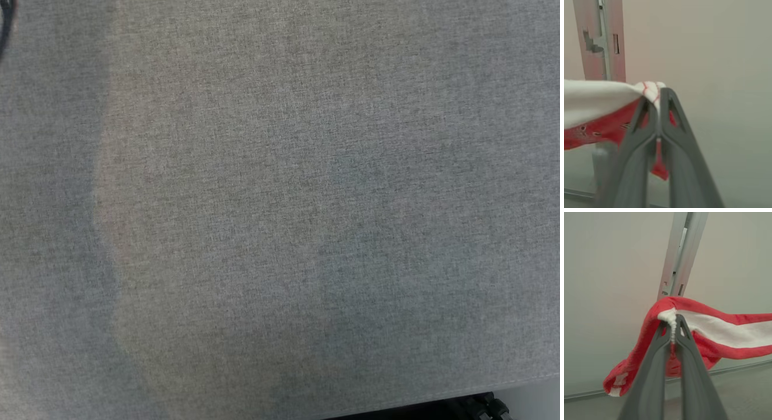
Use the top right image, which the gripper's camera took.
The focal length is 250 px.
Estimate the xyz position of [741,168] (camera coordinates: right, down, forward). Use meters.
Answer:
(0.140, 0.122, 0.498)

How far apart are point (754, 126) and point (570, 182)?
414 mm

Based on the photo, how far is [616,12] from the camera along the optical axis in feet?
1.20

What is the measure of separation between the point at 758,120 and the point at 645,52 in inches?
8.77

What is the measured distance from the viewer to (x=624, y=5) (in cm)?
35.8

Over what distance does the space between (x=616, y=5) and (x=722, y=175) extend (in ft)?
1.25

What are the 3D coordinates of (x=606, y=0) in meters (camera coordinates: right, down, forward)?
(-0.094, -0.158, 0.357)

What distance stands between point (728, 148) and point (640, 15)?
288 mm

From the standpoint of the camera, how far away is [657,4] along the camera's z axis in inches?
13.83

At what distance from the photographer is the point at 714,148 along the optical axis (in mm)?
482

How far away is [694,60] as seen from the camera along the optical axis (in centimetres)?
39.2

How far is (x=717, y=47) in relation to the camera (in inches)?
14.76

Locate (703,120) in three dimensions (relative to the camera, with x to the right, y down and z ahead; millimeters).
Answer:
(62, 28, 451)

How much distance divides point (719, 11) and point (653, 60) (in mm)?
126

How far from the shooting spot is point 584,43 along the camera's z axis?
401 mm

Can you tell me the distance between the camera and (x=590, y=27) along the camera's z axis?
384 mm

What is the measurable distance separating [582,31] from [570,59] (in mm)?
61

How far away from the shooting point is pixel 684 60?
0.39 meters
